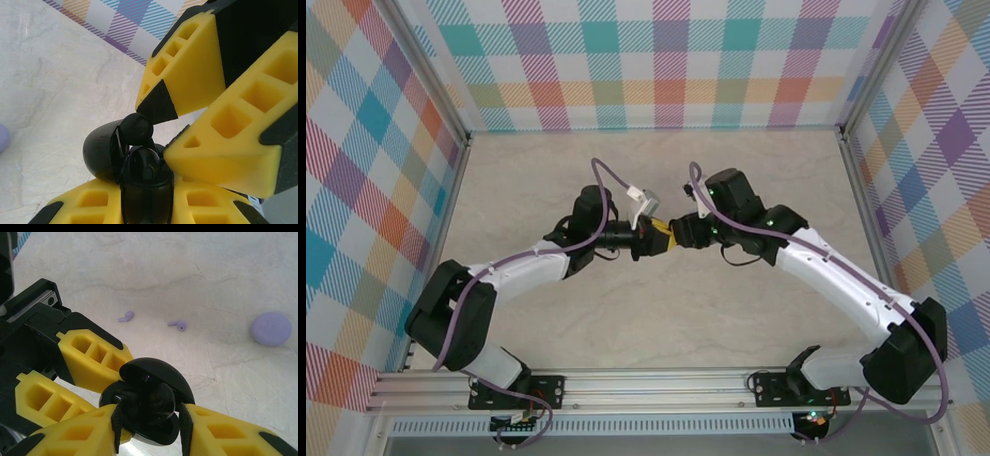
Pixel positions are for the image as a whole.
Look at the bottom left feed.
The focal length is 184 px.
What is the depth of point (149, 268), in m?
0.368
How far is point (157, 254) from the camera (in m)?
0.372
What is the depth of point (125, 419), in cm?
9.5
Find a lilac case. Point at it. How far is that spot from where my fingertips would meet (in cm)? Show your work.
Where the fingertips would meet: at (149, 413), depth ≈ 9.3 cm
Lilac case: at (271, 328), depth ≈ 25.3 cm
Forward = object depth - fingertip depth = 25.3 - 9.3 = 16.0 cm
Right of the fingertips ≈ 17.2 cm
Down from the fingertips ≈ -5.7 cm
Total distance = √(forward² + right² + down²) = √(16.0² + 17.2² + (-5.7)²) = 24.2 cm
